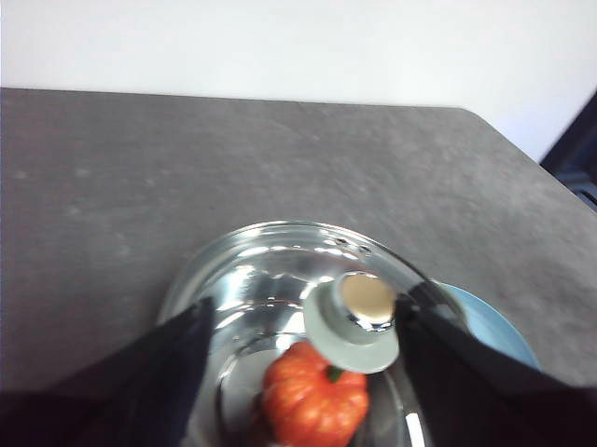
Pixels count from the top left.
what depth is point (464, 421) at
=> 90 mm.
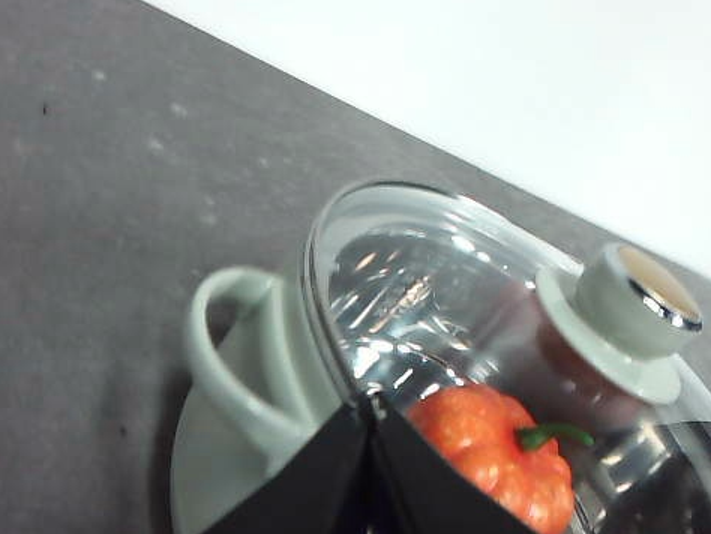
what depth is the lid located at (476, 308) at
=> 381 mm.
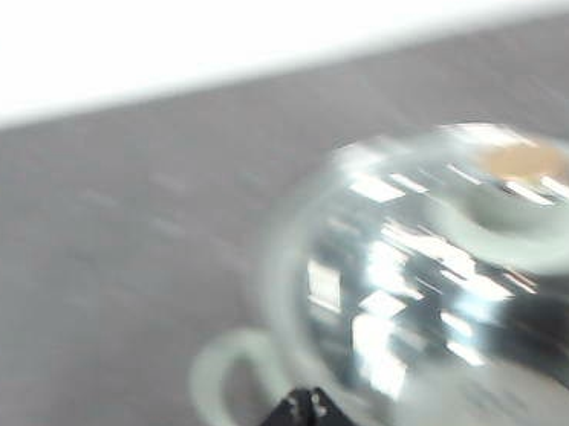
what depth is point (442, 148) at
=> 400 mm.
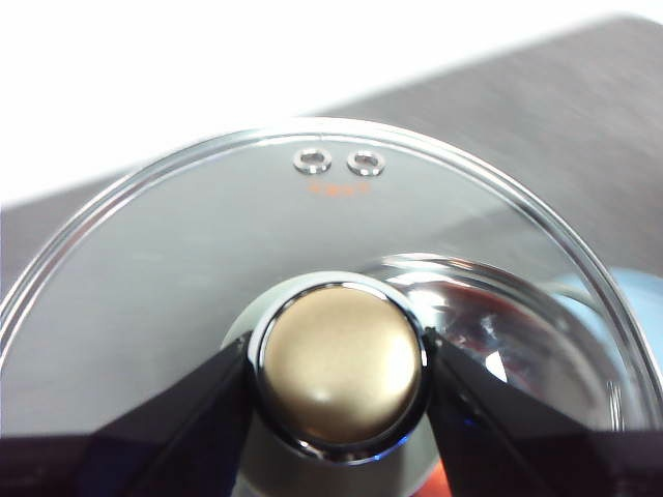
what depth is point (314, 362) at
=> 105 mm.
